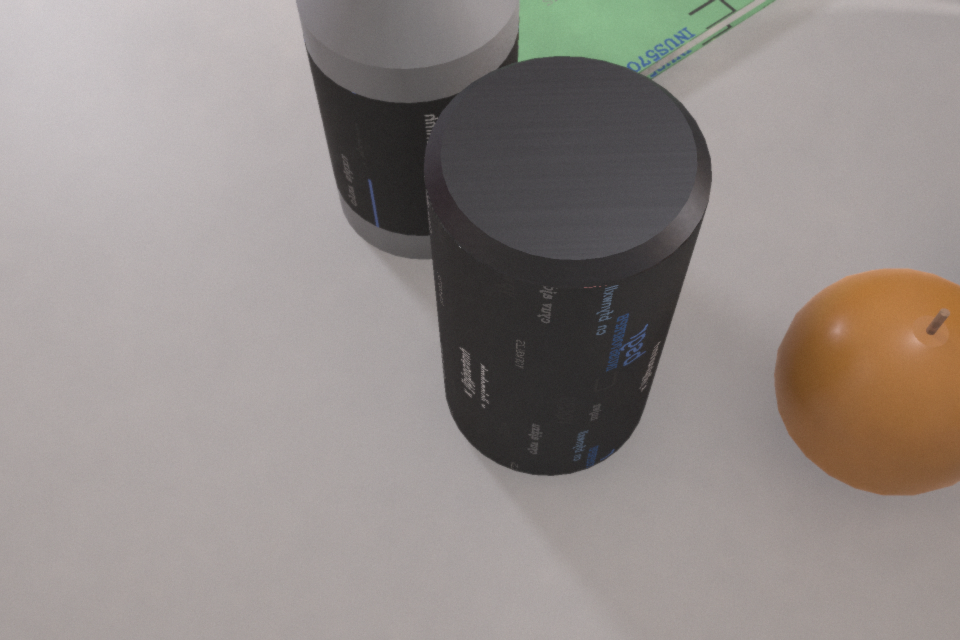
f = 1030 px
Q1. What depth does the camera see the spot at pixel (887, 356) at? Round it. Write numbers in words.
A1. Twenty-eight centimetres.

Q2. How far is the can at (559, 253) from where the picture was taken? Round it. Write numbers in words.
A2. Twenty-two centimetres.

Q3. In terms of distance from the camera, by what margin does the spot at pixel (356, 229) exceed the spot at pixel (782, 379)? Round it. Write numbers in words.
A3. Seven centimetres.

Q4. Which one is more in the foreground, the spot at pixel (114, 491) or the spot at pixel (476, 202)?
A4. The spot at pixel (476, 202).

